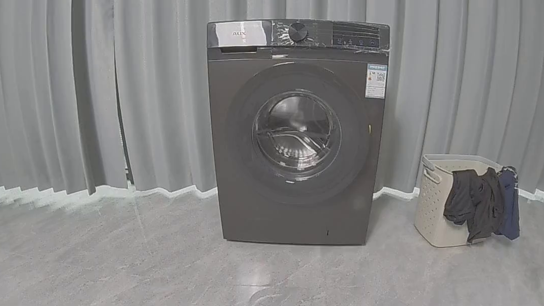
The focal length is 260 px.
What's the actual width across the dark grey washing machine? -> 57.9 cm
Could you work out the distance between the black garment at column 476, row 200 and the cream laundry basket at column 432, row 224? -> 21.7 cm
